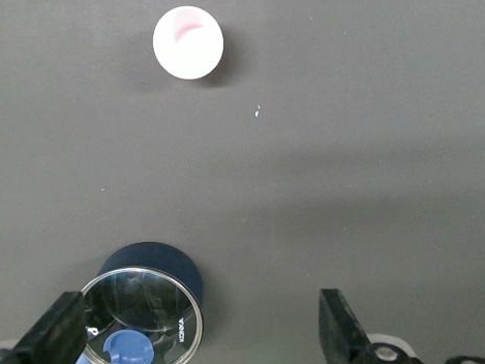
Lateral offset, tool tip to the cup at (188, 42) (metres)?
0.038 metres left
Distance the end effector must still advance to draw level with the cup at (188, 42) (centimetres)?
32.9 centimetres
